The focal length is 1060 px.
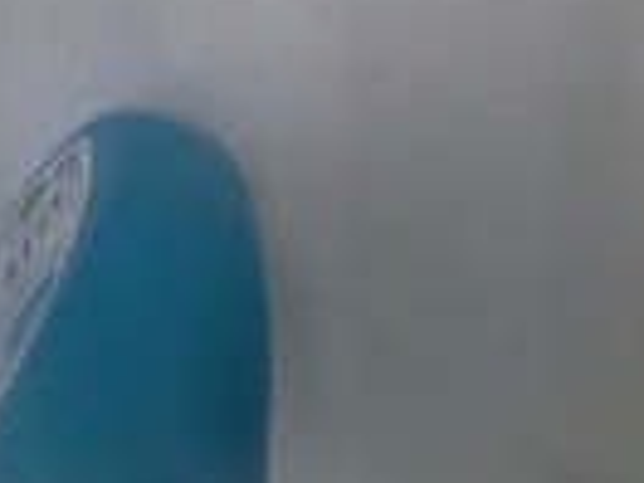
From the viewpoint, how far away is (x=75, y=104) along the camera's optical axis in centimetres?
24.1

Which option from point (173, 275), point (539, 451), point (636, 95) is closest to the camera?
point (173, 275)

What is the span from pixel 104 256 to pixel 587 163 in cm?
13.7

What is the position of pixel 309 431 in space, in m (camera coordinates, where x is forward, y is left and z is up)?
(0.289, 0.005, -0.050)

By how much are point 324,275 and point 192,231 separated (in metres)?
0.08

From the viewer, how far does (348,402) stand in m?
0.29

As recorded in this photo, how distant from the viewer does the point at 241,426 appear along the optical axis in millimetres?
139

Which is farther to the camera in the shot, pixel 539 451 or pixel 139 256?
pixel 539 451

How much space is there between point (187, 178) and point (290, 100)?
44 millimetres

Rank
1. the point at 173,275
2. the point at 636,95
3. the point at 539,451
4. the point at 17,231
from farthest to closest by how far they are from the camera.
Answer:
the point at 539,451
the point at 636,95
the point at 17,231
the point at 173,275

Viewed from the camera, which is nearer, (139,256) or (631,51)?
(139,256)

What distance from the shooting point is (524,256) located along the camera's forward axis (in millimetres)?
276

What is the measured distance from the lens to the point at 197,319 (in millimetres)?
163

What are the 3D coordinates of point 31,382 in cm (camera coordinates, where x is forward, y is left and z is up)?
(14.7, 4.1, -2.0)

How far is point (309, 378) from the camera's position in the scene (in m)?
0.28

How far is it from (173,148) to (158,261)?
0.06 metres

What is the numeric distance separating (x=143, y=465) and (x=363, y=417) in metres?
0.17

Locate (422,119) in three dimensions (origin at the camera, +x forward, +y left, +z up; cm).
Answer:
(25.6, -2.2, 2.9)

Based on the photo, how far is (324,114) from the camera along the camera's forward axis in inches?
9.92

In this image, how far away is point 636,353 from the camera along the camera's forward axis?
0.29m

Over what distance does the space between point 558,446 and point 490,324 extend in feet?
0.14

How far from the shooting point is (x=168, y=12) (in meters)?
0.23
